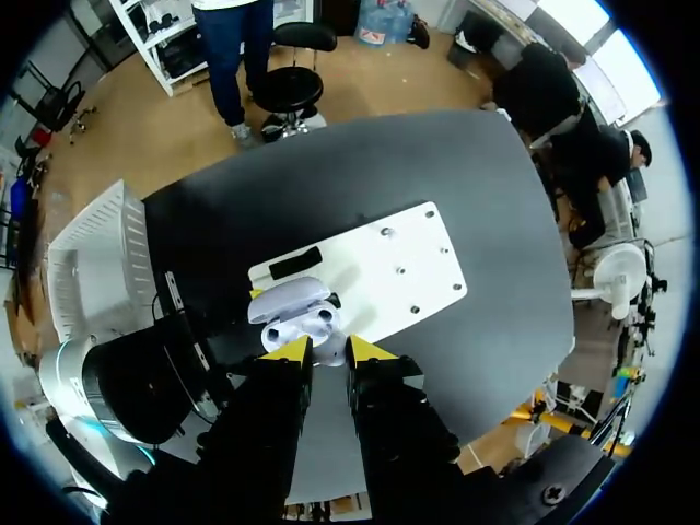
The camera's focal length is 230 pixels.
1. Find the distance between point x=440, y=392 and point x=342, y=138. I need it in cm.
They're about 45.6 centimetres apart.
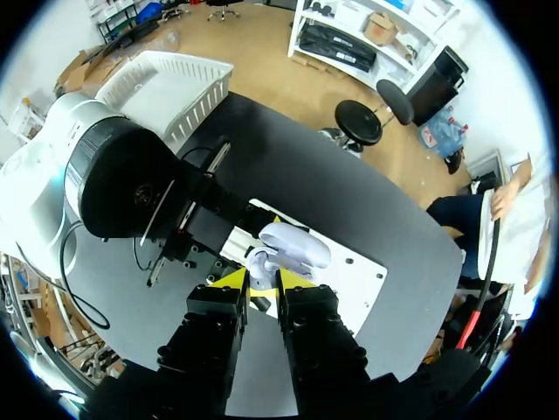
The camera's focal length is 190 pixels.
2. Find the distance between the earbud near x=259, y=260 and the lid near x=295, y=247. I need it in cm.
They're about 2.5 centimetres apart.
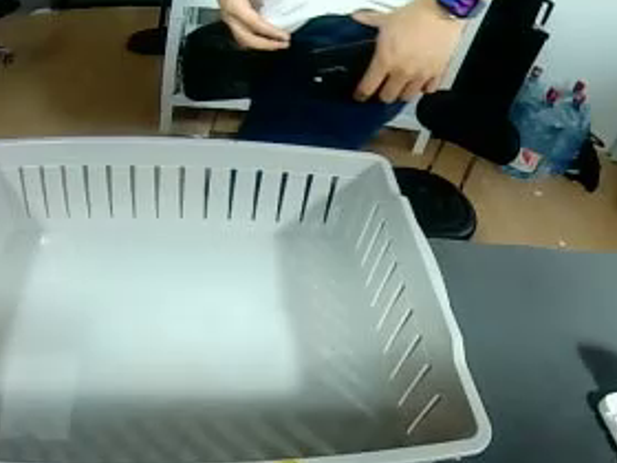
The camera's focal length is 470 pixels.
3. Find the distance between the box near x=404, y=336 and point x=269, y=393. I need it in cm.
They're about 9.3 centimetres apart.
